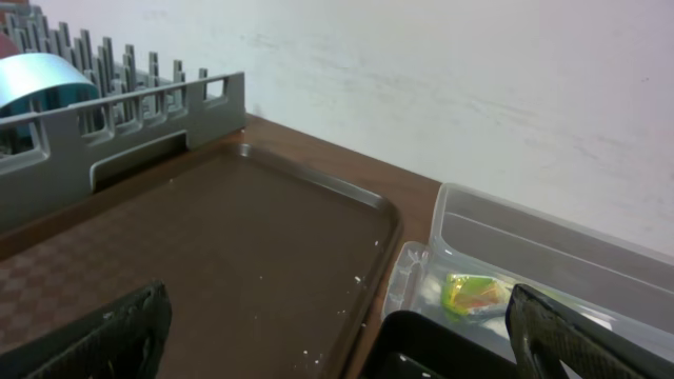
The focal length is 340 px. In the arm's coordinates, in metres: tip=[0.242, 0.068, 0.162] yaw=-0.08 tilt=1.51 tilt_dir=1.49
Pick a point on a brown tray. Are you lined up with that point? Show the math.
Brown tray: pixel (263, 237)
Going straight down, the gripper lands: below the picture
Gap right in the picture ≈ -0.053 m
Gap up in the picture ≈ 0.241 m
Picture right, in the arm's axes = (cos(yaw), sin(yaw)) = (cos(-0.08), sin(-0.08)) = (0.997, -0.080)
Picture up, in the arm's axes = (-sin(yaw), cos(yaw)) = (0.080, 0.997)
Move = gap right * picture right + gap up * picture up = -0.053 * (0.997, -0.080) + 0.241 * (0.080, 0.997) = (-0.034, 0.245) m
New position = tip + move = (0.242, 0.068) + (-0.034, 0.245) = (0.208, 0.313) m
Distance to move = sqrt((-0.034)^2 + 0.245^2) = 0.247 m
Lined up (within 0.02 m)? 0.247 >= 0.02, so no
